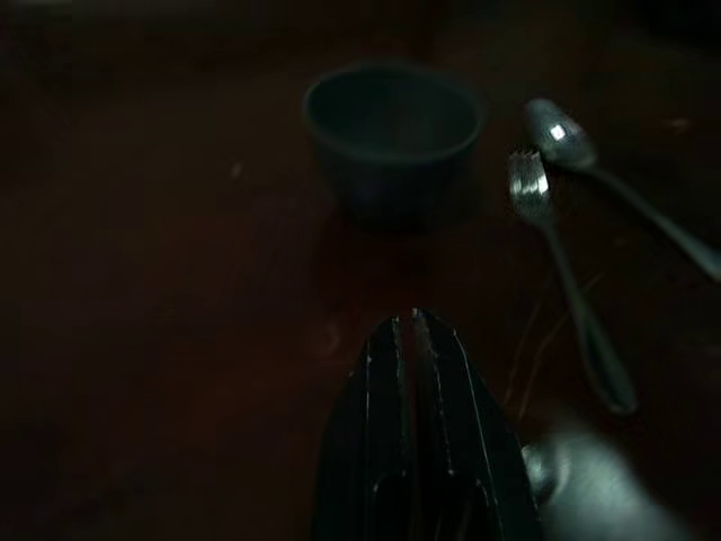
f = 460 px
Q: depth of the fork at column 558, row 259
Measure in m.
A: Maybe 0.289 metres.
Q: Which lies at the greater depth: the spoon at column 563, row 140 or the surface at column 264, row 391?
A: Farther: the spoon at column 563, row 140
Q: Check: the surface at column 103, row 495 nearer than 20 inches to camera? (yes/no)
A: yes
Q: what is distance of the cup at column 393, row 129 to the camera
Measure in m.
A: The cup at column 393, row 129 sits about 0.305 metres away.
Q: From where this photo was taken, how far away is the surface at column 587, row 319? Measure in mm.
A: The depth is 261 millimetres.
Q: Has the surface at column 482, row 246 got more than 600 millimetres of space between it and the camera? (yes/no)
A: no
